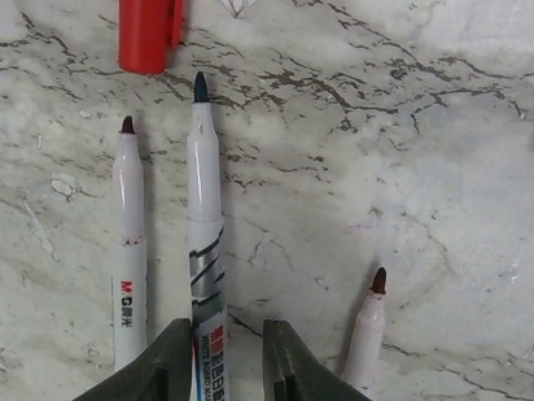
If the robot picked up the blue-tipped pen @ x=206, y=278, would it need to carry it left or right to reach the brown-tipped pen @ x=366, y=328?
right
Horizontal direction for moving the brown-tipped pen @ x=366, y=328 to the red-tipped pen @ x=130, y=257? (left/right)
left
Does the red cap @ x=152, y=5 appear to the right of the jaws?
no
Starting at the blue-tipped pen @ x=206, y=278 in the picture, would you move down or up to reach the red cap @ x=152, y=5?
up
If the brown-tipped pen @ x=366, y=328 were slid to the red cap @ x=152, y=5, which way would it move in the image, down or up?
up
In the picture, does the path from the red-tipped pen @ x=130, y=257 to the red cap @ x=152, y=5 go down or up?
up
